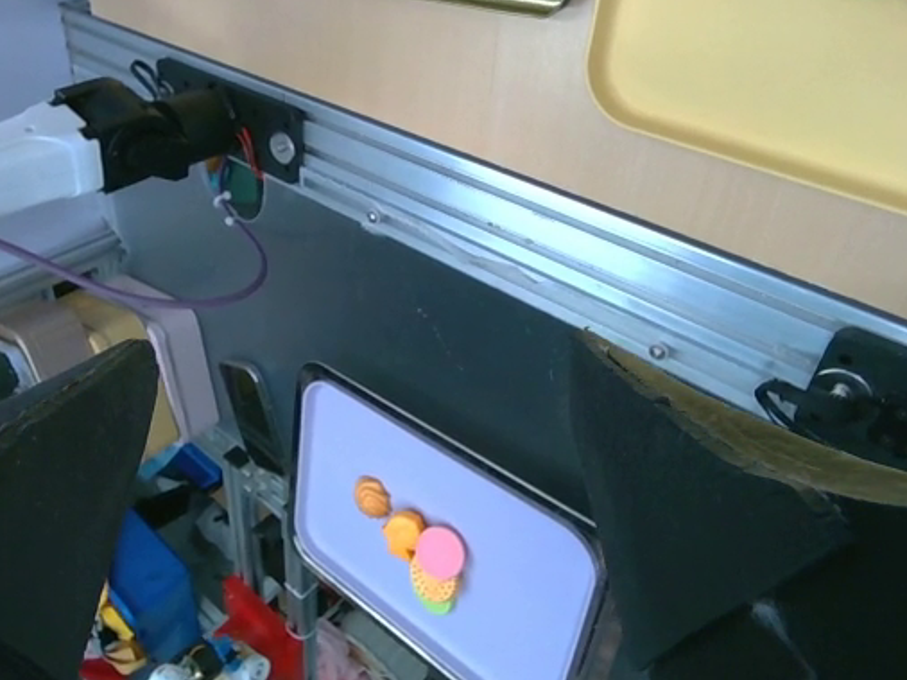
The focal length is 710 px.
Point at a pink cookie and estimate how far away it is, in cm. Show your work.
Location: (441, 557)
Endpoints: (432, 577), (449, 528)
Size in the image = √((449 - 432)² + (577 - 528)²) = 52 px
True size ≈ 4.5 cm
Distance from the camera = focal length · true size / size in the image = 710 · 4.5 / 52 = 61.4 cm
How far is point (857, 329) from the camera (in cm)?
36.7
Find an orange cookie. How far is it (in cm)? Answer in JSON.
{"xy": [405, 526], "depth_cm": 62.2}
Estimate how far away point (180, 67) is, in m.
0.666
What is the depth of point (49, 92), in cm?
81.9
